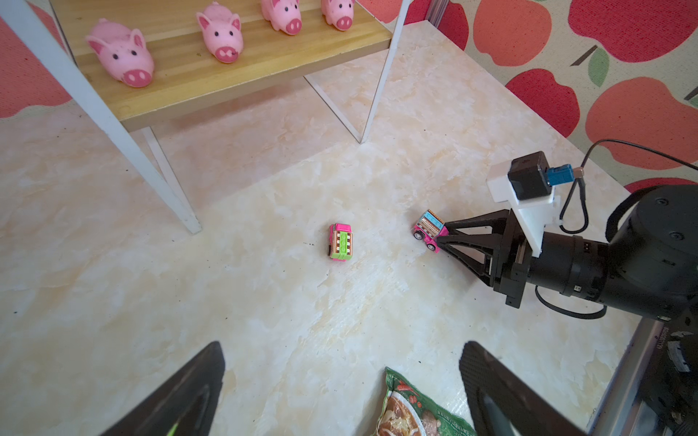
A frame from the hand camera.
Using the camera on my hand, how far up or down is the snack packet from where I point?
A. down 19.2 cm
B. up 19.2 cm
A
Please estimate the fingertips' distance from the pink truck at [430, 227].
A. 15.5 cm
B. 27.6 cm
B
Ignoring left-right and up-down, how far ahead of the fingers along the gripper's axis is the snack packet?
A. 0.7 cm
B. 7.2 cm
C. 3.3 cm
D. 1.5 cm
B
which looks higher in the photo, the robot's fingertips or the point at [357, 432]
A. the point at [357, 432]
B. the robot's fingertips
B
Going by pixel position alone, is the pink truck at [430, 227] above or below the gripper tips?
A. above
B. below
A
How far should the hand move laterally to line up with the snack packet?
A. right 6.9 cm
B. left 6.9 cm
A
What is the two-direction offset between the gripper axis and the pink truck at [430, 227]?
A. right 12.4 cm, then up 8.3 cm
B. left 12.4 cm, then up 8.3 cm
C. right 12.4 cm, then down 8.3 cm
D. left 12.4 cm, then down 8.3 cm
C
